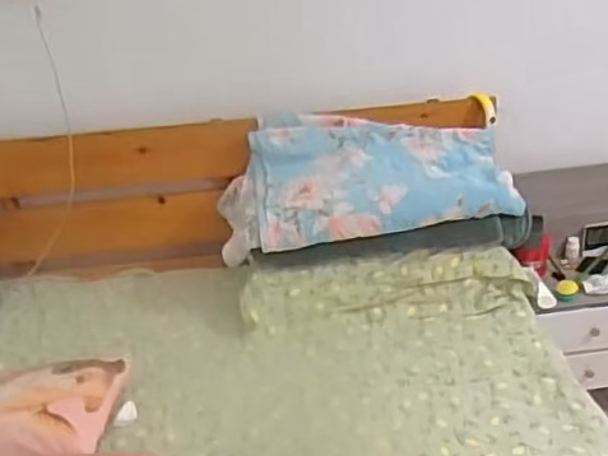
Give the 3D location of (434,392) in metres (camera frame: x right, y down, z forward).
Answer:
(0.264, 0.334, 1.438)

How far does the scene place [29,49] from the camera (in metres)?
1.874

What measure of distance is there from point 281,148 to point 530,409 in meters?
0.874

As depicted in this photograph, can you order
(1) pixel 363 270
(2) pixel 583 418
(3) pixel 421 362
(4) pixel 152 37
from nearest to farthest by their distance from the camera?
(2) pixel 583 418, (3) pixel 421 362, (1) pixel 363 270, (4) pixel 152 37

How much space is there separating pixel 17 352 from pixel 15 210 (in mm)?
408

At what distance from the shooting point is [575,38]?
193.3 centimetres

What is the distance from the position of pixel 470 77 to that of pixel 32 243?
1244 millimetres

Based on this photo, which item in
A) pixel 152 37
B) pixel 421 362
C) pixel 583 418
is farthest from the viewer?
pixel 152 37

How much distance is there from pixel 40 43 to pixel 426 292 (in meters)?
1.077

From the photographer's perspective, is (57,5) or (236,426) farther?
(57,5)

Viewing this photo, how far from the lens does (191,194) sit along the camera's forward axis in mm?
1980

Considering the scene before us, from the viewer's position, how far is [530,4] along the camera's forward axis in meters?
1.925

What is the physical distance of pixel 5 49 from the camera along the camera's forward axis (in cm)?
187.6

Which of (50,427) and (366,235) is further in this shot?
(366,235)

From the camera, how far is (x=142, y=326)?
179.8 centimetres

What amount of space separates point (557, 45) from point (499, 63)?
152mm

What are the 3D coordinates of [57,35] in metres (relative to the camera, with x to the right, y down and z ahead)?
(-0.559, -0.428, 1.811)

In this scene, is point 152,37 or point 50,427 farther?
point 152,37

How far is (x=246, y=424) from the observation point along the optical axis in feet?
4.678

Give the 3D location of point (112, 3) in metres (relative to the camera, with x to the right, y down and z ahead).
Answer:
(-0.447, -0.516, 1.873)

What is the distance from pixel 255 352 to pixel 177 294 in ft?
1.200

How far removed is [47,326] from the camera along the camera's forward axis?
1838 mm

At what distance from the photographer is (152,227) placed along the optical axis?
6.546ft
